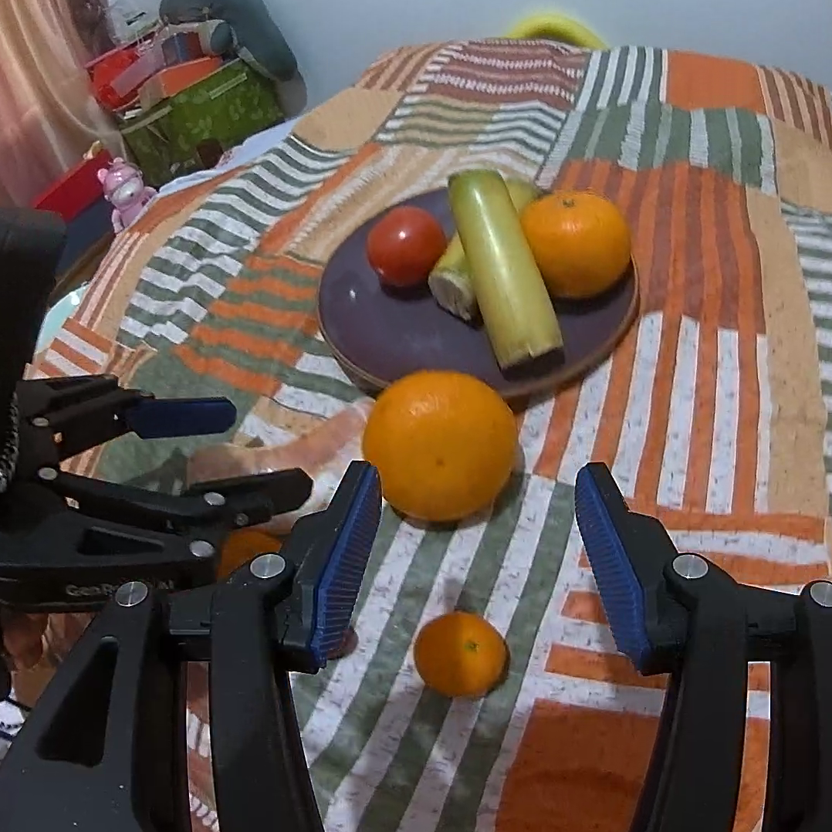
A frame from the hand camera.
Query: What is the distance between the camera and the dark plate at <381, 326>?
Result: 277 mm.
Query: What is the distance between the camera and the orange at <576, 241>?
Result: 241 mm.
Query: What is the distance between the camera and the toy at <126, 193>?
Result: 770 mm.
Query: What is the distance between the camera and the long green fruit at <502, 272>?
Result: 228 mm.
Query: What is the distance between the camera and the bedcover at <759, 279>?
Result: 264 mm.
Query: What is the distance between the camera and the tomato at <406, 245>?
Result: 271 mm.
